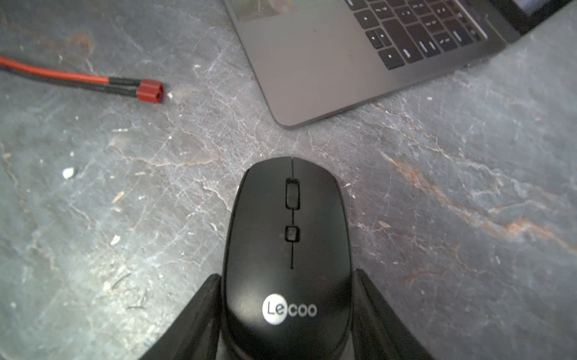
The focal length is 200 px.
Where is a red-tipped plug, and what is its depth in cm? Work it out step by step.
Pixel: (151, 89)
Endpoints: (148, 101), (151, 80)
Size in pixels = √((151 - 148)² + (101 - 80)²) = 21 px
Physical size ≈ 1.3 cm
Depth = focal length × physical size / size in pixels = 200 × 1.3 / 21 = 12.4 cm
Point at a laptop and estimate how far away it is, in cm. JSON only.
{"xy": [333, 53], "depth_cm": 15.7}
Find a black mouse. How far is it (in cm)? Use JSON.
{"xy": [287, 271], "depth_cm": 8.1}
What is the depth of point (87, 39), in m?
0.14
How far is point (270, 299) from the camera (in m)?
0.08
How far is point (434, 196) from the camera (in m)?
0.13
